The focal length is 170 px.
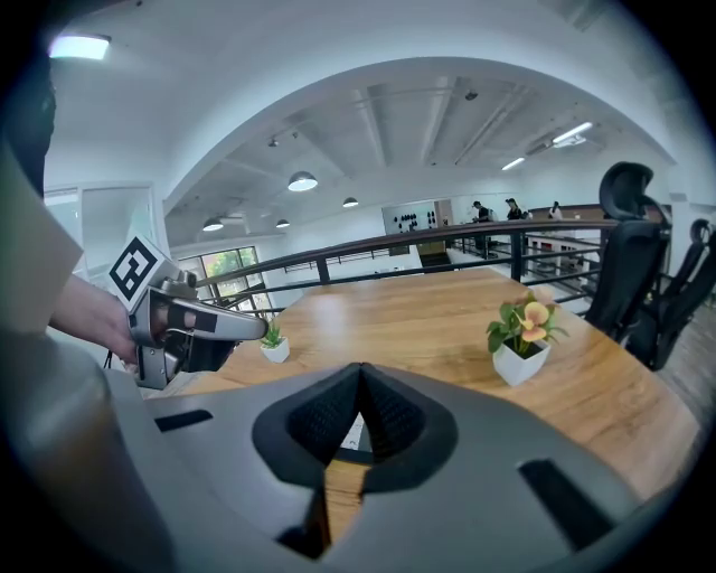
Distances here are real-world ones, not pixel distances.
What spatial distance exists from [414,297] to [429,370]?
35.6cm

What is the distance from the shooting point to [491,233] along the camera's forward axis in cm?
81.6

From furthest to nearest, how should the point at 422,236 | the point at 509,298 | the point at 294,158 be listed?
the point at 294,158 > the point at 422,236 > the point at 509,298

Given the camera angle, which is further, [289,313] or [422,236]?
[422,236]

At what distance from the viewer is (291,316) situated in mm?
625

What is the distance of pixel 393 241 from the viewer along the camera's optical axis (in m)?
0.944

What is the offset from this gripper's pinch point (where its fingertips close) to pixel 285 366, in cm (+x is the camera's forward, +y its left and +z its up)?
(23.9, 16.6, -14.1)

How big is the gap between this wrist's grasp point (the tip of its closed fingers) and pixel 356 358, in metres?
0.264

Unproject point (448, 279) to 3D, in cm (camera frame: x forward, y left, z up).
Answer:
(72.7, -39.8, 1.3)

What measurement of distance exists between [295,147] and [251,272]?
332.2cm

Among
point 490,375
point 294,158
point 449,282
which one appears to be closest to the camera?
point 490,375

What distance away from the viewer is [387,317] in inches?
19.55

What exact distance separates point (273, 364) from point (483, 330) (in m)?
0.503

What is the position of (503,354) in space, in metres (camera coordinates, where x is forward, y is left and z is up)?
(0.195, -0.211, -0.107)

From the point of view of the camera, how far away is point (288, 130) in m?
2.373

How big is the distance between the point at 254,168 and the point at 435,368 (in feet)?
15.447

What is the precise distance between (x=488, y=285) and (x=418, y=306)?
0.310m

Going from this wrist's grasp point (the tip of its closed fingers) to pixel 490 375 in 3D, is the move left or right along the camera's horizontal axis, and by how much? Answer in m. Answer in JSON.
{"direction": "right", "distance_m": 0.225}

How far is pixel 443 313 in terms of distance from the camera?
0.452m

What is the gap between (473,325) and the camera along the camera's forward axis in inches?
14.46

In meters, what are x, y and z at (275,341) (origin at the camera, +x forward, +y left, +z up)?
(0.356, 0.198, -0.139)

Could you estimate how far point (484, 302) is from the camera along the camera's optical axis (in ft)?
1.487

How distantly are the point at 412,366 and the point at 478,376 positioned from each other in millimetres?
119

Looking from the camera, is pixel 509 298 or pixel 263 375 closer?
pixel 263 375

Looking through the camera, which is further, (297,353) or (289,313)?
(289,313)

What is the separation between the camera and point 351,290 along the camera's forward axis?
2.687ft

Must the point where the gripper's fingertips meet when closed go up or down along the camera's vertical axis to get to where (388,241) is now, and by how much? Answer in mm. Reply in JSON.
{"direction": "up", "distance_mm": 288}
